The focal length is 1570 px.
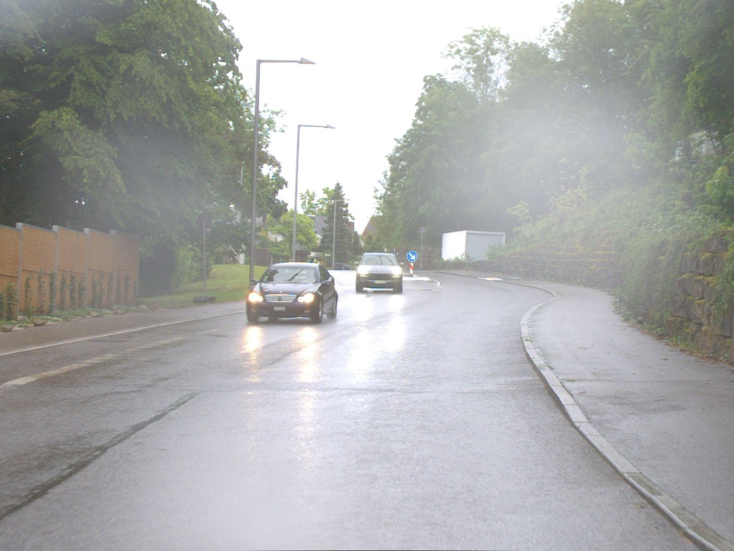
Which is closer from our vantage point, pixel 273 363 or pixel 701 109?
pixel 273 363

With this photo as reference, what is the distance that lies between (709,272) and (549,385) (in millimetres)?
7765

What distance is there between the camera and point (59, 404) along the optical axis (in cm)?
1595

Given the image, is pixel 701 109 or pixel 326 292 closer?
pixel 326 292

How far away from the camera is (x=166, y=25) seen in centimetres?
3841

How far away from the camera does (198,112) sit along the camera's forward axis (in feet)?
127

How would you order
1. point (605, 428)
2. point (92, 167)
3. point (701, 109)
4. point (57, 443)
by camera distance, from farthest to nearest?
point (701, 109)
point (92, 167)
point (605, 428)
point (57, 443)

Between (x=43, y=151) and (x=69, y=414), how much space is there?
2724 cm

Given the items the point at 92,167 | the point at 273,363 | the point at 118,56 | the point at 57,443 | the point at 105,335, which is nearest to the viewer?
the point at 57,443

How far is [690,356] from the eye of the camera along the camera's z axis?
22.9 meters

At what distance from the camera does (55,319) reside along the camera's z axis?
3066 centimetres

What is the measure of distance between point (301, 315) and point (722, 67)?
934 inches

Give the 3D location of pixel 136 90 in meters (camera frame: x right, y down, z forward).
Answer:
(-5.44, -4.33, 37.09)

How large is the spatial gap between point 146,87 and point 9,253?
29.5 ft

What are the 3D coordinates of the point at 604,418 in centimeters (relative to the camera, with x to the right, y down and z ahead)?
(220, 131, 1456)

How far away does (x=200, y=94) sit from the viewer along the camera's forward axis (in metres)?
40.6

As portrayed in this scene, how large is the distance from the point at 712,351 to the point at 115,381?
947 centimetres

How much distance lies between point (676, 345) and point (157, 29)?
17.7 m

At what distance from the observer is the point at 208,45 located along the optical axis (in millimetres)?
38718

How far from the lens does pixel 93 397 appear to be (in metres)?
16.7

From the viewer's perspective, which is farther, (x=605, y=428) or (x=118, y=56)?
(x=118, y=56)

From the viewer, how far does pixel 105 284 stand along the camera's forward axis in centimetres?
3644

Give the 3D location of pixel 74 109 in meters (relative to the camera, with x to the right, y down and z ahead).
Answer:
(-6.77, -3.80, 36.38)
